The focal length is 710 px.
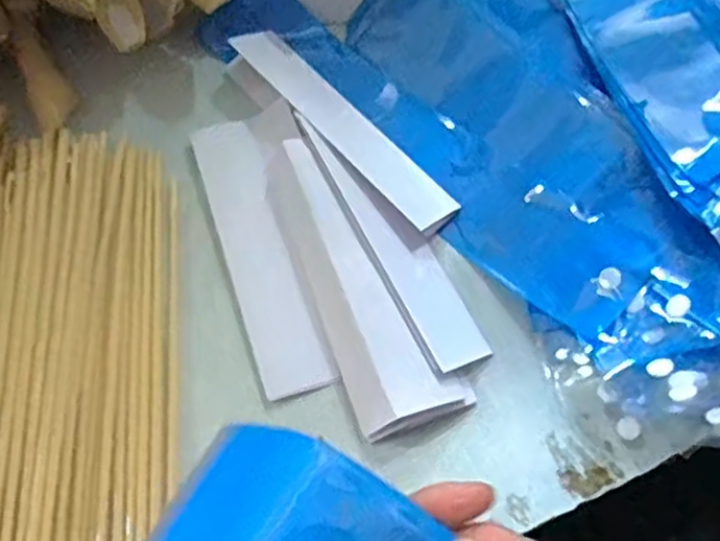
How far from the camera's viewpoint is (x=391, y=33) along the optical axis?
0.494 meters

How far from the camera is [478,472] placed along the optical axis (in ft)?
1.293

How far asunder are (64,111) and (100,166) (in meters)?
0.048

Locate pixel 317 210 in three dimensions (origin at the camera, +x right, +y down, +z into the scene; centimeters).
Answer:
(-2.6, -3.6, 42.9)

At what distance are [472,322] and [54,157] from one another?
0.286 meters

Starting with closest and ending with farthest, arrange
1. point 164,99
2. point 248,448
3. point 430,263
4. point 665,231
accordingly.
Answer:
point 248,448 < point 665,231 < point 430,263 < point 164,99

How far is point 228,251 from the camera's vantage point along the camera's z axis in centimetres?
44.5

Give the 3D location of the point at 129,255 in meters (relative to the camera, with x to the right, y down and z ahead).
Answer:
(-0.143, -0.009, 0.443)

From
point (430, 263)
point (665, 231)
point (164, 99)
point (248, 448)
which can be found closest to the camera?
point (248, 448)

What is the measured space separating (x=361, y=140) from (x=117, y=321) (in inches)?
7.42

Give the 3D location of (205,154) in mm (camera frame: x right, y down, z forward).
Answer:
(-102, -76, 467)

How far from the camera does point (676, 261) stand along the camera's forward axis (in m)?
0.377

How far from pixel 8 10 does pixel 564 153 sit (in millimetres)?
372

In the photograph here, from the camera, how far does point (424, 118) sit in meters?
0.475

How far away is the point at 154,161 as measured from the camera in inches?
18.23

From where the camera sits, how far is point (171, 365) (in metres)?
0.421

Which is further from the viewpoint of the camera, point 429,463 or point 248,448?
point 429,463

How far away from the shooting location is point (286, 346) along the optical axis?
0.421 m

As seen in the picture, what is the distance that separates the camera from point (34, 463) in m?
0.389

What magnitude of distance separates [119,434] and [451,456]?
0.187m

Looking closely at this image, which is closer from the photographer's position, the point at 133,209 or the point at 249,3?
the point at 133,209

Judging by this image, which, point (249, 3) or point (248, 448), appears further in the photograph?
point (249, 3)

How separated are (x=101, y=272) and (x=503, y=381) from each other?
0.251 meters
